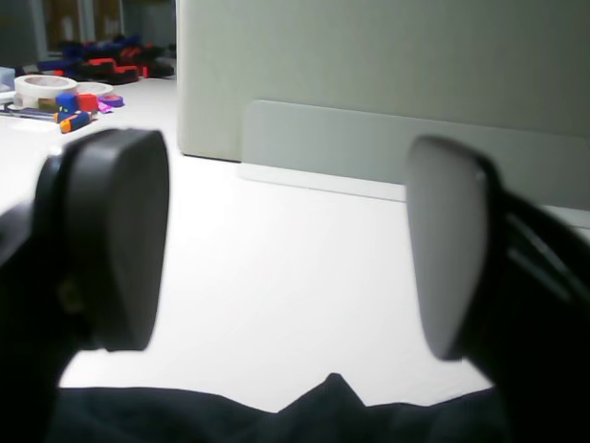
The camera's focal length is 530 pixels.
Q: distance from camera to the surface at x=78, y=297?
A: 8.2 cm
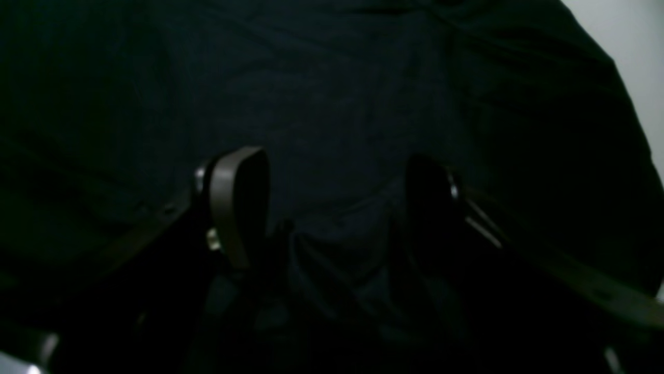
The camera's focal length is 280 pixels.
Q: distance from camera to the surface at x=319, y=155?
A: 20.5 cm
